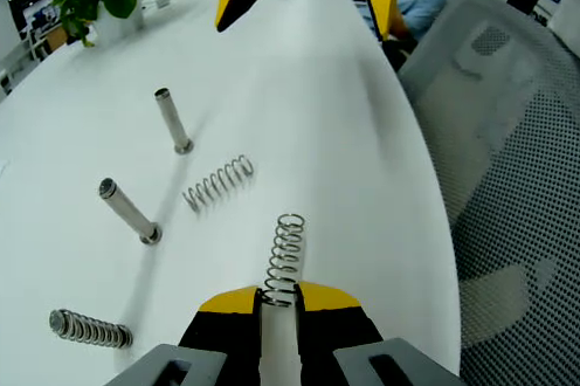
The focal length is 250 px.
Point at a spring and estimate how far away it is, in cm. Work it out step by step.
Location: (290, 225)
Edges: (270, 257), (299, 262)
Apparent size = sqrt((299 - 270)**2 + (262 - 257)**2) = 29 px
Physical size ~ 1.8 cm
Depth = focal length * physical size / apparent size = 250 * 1.8 / 29 = 15.5 cm
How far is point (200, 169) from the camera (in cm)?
19.2
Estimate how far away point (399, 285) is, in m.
0.13
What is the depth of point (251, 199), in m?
0.17
